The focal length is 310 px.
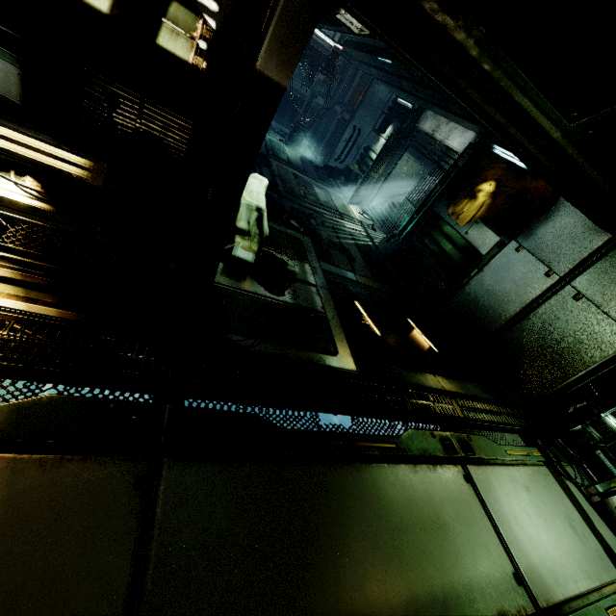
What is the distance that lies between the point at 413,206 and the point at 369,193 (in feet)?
10.5

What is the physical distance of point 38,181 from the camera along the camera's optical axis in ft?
9.87

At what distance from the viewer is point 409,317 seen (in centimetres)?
746

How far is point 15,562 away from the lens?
161cm

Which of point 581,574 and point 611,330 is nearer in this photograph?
point 581,574

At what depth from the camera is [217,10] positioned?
11.2ft

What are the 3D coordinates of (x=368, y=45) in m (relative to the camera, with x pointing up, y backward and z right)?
(10.29, -12.09, 2.36)

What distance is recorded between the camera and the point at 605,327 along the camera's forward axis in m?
5.82

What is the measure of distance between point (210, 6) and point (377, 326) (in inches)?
200

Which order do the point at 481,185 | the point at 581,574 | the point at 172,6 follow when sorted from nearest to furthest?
the point at 172,6 < the point at 581,574 < the point at 481,185

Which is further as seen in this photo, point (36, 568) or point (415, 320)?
point (415, 320)

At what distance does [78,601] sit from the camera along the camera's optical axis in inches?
63.9

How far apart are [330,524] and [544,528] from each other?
3.16m

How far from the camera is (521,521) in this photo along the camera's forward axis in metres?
3.71

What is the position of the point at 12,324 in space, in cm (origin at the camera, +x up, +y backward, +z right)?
(-13, -240, -231)

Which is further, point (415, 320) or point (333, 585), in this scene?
point (415, 320)

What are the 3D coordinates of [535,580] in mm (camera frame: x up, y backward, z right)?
(-2829, -3193, 2360)

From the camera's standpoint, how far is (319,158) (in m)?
17.5

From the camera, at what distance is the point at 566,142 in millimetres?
3998

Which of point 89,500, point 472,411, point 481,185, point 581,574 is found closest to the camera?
point 89,500

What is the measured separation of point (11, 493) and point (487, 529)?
4.22 meters

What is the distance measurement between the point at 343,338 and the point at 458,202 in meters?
7.34

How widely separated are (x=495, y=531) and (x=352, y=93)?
59.8 feet
